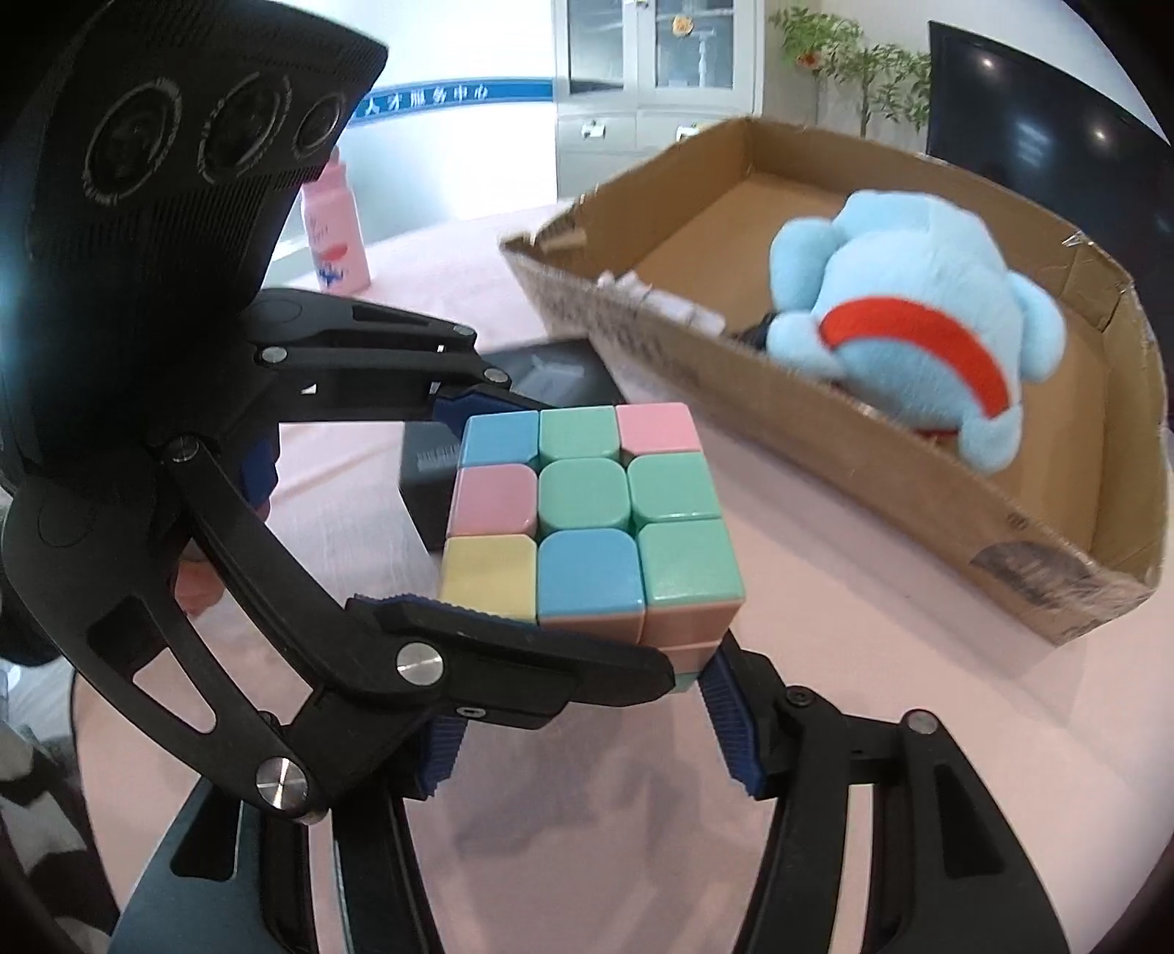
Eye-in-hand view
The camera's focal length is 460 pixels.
Question: Would shifting the pink bottle @ (334, 228) to the left, in the camera's view, reduce its clearance from the cube @ (588, 514)?
Answer: no

Question: For someone standing behind the camera and looking the same way, is the pink bottle @ (334, 228) to their left or right?
Answer: left

Question: Which direction should the pink bottle @ (334, 228) be pushed, toward the camera or away from the camera, so it ends up the same distance from the lens as the cube @ (588, 514)?
Answer: toward the camera

